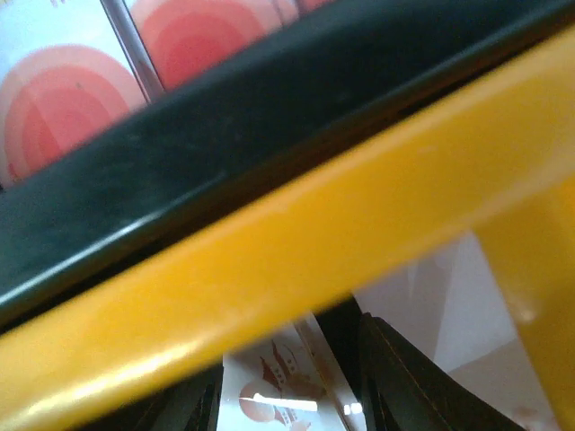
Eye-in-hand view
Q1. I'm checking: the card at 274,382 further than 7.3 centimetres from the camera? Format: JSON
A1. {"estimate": true}

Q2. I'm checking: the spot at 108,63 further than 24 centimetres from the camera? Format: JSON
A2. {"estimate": false}

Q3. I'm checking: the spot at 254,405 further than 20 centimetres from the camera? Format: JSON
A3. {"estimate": false}

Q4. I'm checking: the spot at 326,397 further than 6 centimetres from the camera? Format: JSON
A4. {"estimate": true}

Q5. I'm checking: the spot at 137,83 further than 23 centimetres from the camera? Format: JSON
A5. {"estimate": false}

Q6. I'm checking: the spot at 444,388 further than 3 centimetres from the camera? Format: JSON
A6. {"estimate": true}

